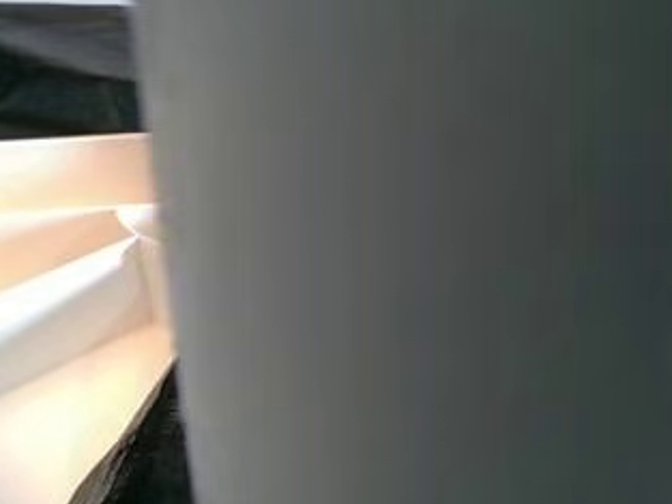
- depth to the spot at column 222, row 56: 4.7 centimeters
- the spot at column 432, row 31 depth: 4.5 centimeters
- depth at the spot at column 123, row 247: 29.0 centimeters
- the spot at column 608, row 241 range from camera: 4.7 centimeters
